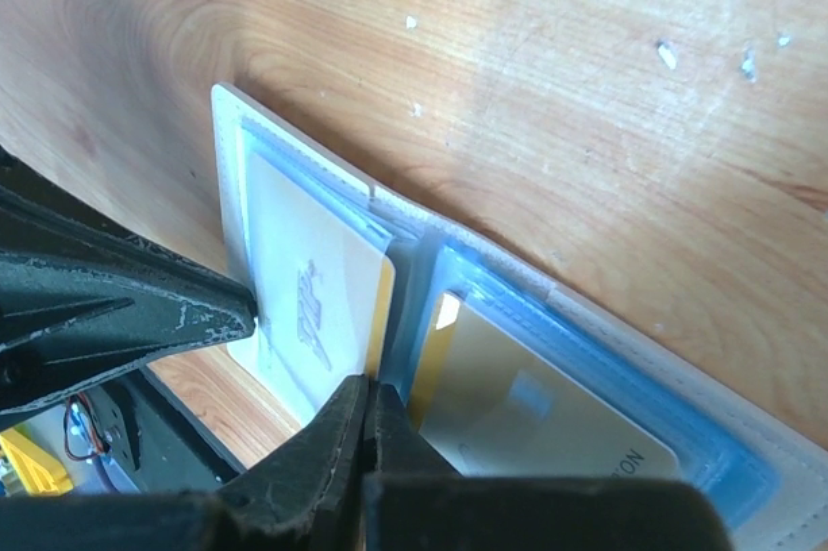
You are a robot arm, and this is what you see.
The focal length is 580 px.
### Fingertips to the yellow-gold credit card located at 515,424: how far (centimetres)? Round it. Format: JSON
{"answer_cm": 4}

